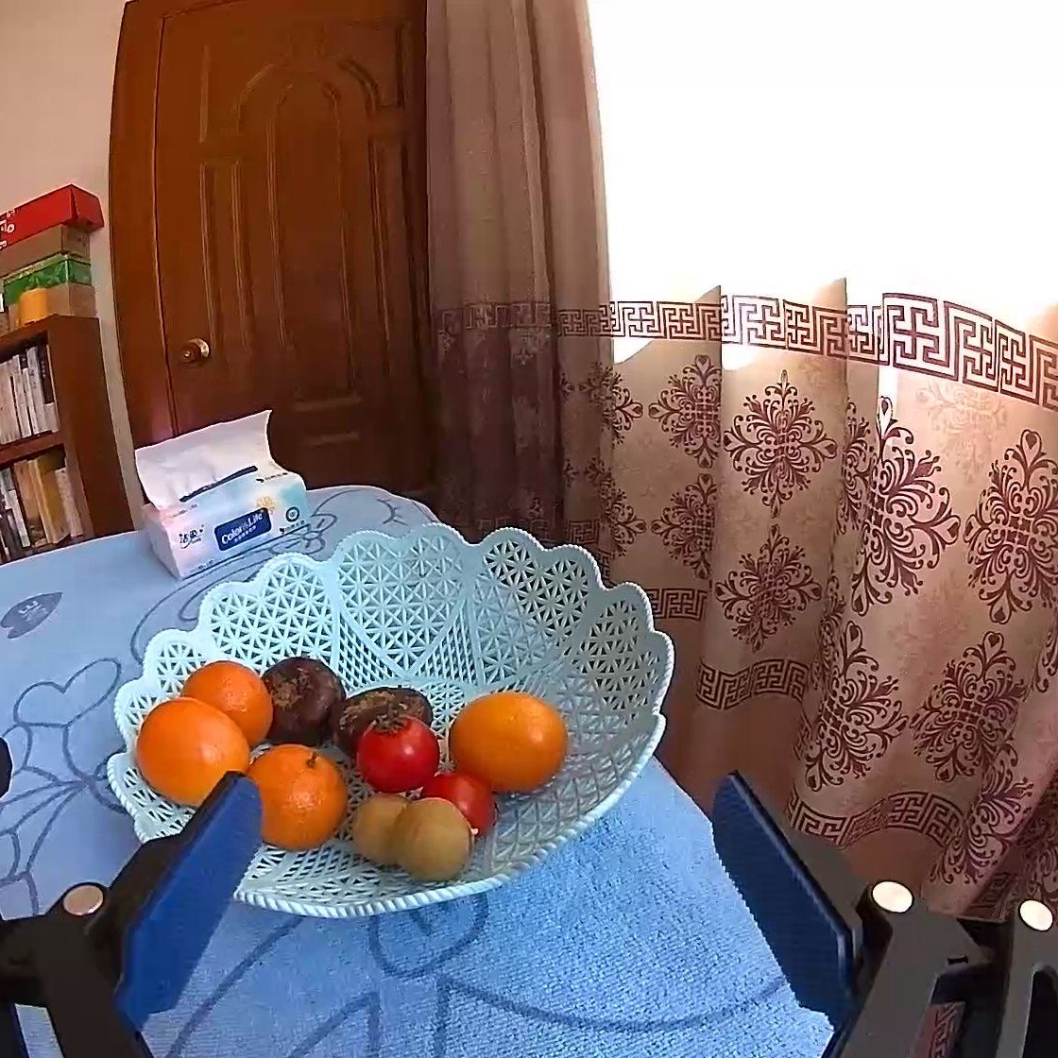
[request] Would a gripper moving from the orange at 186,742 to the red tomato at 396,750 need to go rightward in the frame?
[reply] Yes.
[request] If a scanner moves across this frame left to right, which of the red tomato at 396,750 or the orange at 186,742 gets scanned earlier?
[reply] The orange.
